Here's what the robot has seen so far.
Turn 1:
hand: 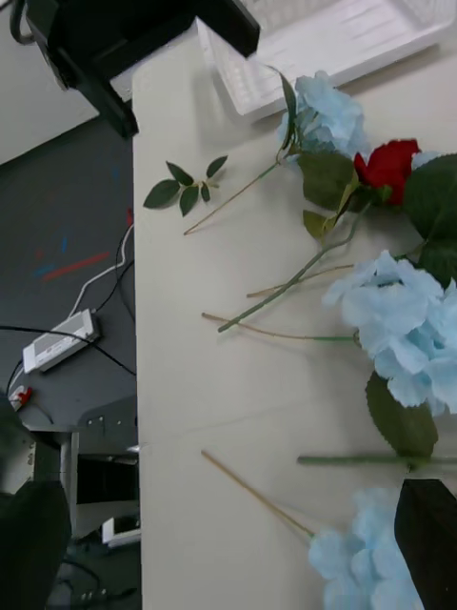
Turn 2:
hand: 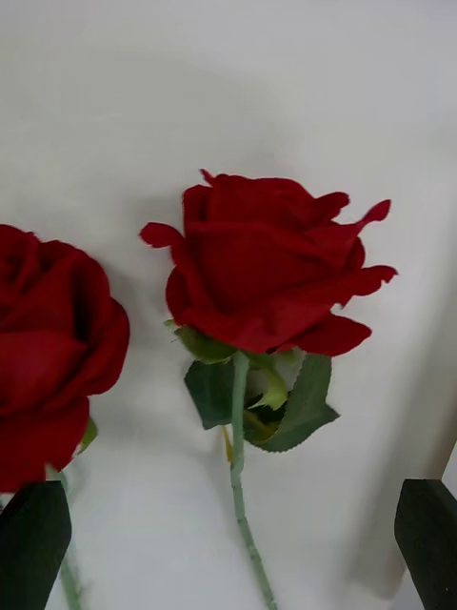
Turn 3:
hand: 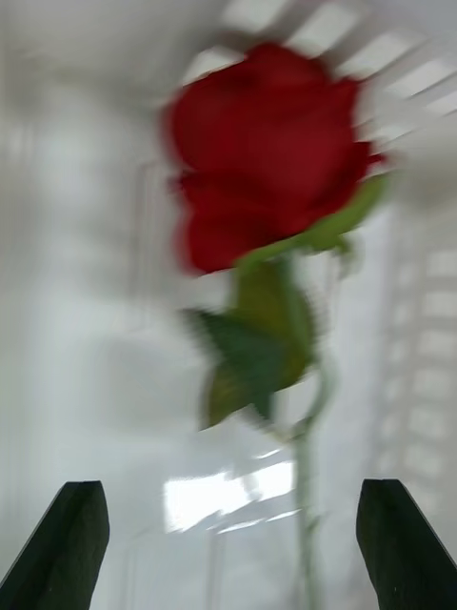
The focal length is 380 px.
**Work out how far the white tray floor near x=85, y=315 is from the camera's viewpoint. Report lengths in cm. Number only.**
16.1

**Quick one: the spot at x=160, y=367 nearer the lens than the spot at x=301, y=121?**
no

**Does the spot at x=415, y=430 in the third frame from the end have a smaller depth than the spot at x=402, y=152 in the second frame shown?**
no

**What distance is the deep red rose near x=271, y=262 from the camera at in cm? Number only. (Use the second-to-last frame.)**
14.9

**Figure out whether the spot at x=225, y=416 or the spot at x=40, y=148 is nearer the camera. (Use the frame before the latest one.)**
spot at x=40, y=148

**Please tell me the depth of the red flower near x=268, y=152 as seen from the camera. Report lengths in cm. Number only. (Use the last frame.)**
13.3

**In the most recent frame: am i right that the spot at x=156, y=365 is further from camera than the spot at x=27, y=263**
yes

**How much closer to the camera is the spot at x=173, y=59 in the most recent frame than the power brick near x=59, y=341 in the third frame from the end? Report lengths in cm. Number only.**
136.6

